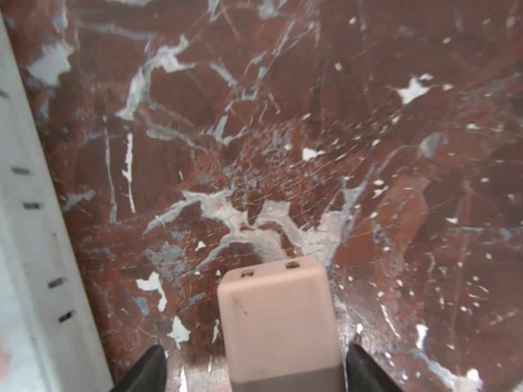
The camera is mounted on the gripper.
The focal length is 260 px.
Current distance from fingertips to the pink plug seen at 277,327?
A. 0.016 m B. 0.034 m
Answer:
A
